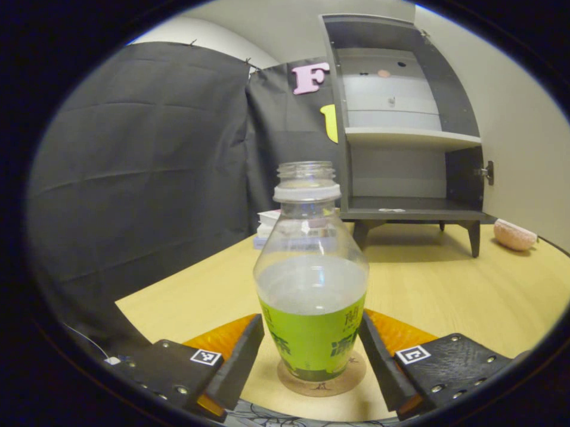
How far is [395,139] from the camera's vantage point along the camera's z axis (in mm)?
407

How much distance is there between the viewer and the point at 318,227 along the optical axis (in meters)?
0.10

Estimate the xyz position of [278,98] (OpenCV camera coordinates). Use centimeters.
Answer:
(-6.8, -91.0, 110.8)

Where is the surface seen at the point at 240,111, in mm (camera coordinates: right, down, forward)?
(-336, -825, 1155)

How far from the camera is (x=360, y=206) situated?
435 millimetres

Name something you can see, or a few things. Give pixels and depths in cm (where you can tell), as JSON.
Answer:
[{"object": "dark cabinet", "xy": [400, 118], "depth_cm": 54.2}, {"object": "toy", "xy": [513, 235]}, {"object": "round cork coaster", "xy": [341, 381]}, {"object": "clear bottle", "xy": [310, 284]}]

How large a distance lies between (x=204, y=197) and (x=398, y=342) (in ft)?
3.41

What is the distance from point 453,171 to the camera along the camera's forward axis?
45.7 cm

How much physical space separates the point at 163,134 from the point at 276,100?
794 mm

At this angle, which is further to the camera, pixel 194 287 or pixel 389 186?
pixel 389 186

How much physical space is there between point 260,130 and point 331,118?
1.529 feet

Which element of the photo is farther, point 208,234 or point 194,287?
point 208,234

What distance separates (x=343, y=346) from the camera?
96mm

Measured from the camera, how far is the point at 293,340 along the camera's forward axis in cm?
9.4

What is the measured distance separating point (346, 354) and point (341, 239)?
0.358 ft

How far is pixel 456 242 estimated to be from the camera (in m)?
0.43

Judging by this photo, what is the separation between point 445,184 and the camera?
523 mm

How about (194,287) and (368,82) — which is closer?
(194,287)
